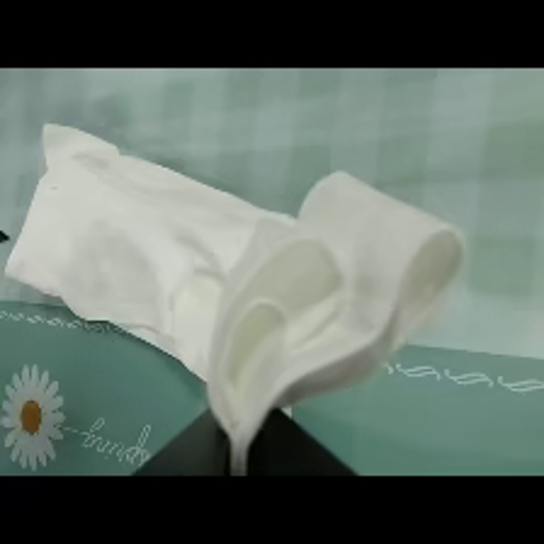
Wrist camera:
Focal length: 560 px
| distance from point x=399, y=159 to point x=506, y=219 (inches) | 3.5 |
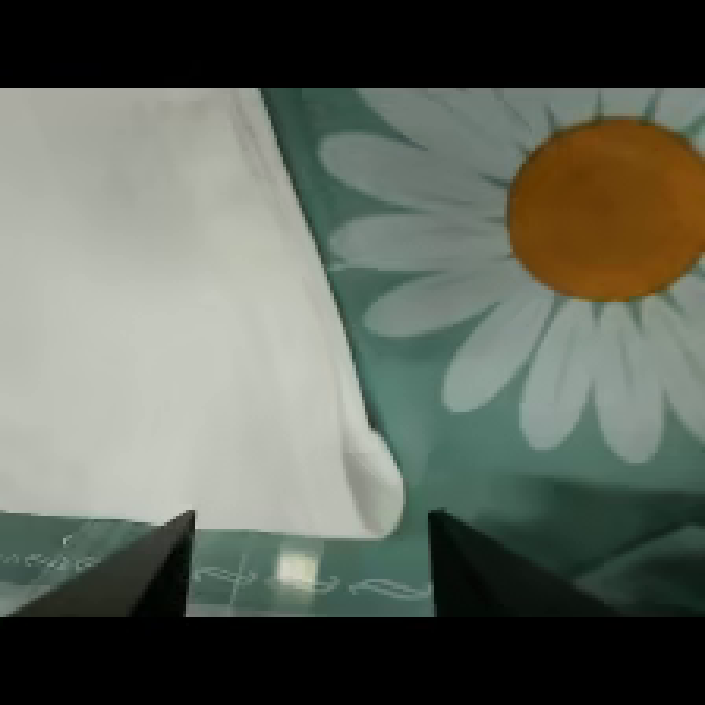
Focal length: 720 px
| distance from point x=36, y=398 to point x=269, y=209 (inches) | 4.8 |
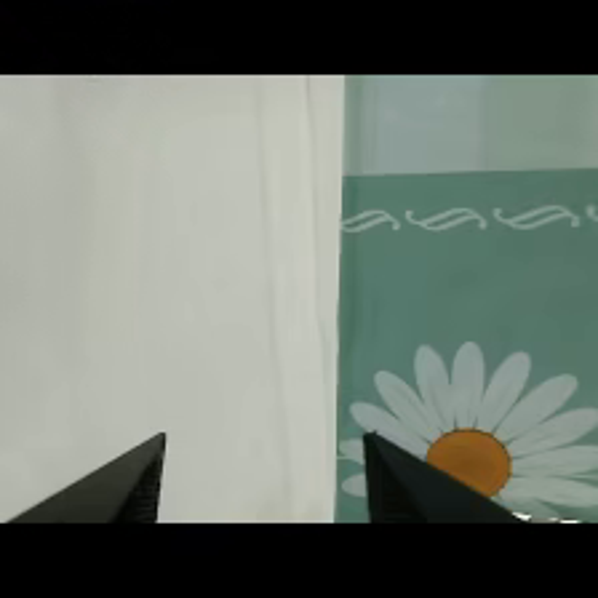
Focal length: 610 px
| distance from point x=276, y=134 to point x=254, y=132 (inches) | 0.4 |
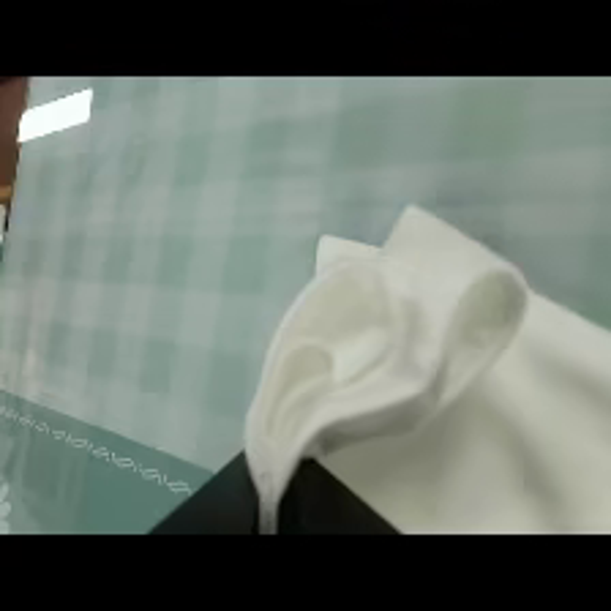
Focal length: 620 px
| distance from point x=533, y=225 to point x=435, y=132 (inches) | 3.2 |
